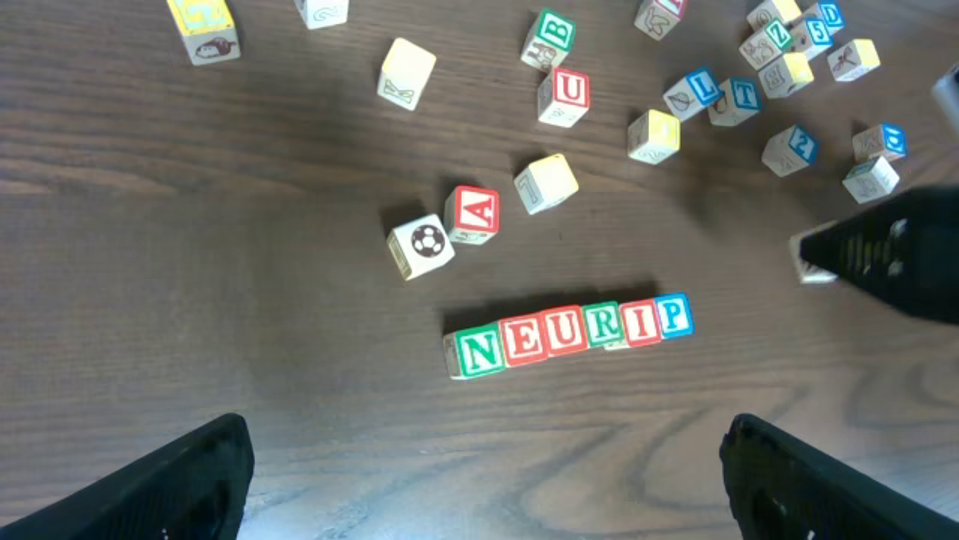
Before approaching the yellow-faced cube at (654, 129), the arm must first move one hundred thirty-five millimetres right and three millimetres up.
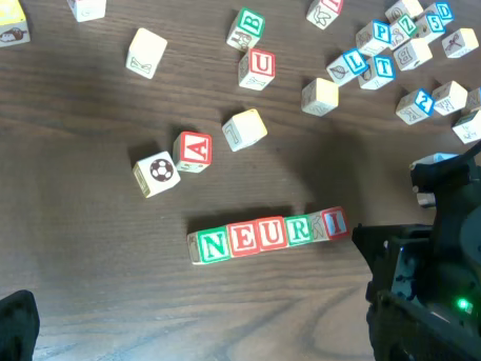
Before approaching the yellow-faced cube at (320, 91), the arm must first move one hundred thirty-six millimetres right and three millimetres up.
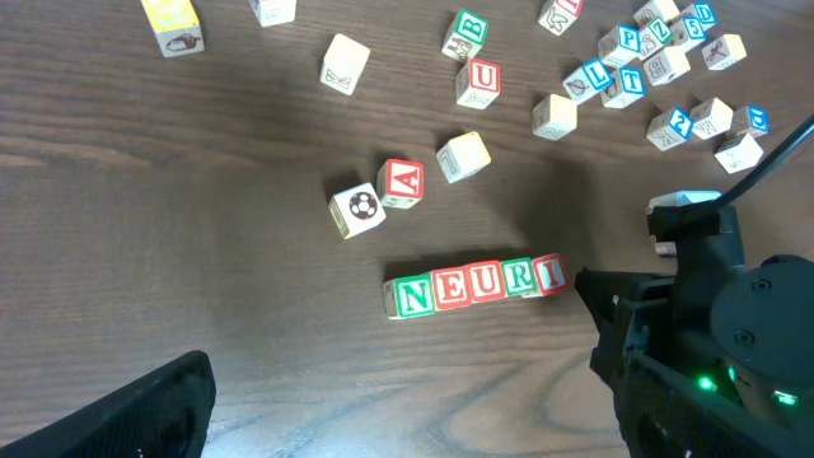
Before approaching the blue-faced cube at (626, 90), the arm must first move two hundred twenty-four millimetres right and fifteen millimetres up.
